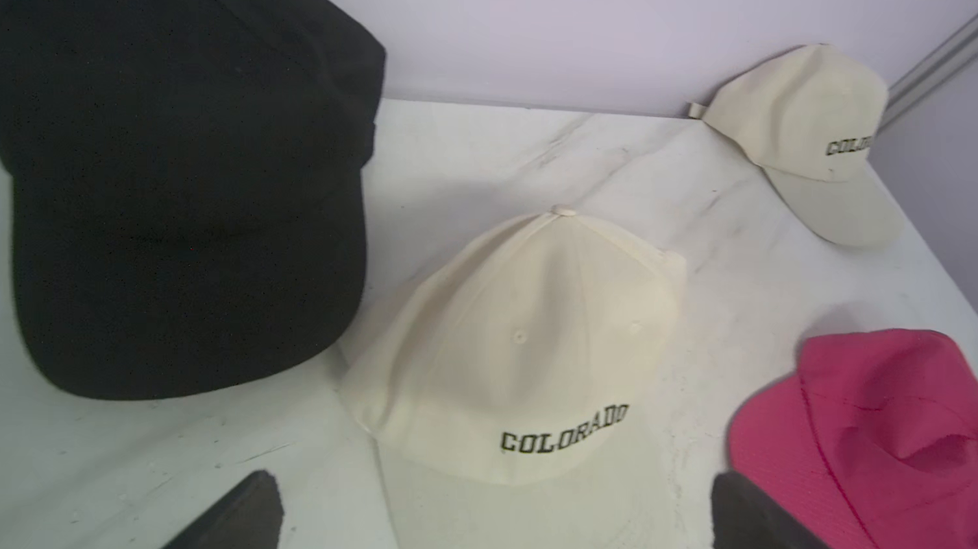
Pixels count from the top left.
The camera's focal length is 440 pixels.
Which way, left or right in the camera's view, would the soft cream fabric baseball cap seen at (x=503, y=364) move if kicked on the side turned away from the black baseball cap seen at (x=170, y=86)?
left

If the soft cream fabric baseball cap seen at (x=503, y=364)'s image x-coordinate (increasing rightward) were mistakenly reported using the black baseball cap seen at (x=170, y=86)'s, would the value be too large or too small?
too small

